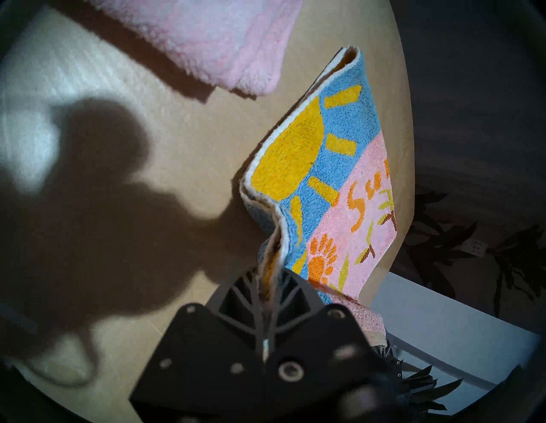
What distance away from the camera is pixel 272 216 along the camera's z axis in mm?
124

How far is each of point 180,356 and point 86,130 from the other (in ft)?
0.333

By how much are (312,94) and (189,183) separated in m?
0.120

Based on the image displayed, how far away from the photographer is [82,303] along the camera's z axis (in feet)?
0.316

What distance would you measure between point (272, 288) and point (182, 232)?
0.218 feet

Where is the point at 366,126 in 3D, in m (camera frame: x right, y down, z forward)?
(0.112, -0.096, 0.228)

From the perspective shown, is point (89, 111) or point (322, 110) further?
point (322, 110)

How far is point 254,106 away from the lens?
0.447 ft

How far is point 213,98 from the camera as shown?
11.6cm

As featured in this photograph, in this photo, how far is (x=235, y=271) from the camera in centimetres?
16.9

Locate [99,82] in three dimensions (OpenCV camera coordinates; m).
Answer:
(-0.077, -0.058, 0.077)

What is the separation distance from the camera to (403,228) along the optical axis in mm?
549

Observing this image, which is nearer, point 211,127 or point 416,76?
point 211,127

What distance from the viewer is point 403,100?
0.314 m

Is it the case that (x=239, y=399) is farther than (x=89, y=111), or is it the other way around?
(x=89, y=111)

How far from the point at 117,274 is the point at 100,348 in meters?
0.058

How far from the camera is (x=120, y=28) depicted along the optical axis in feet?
0.240
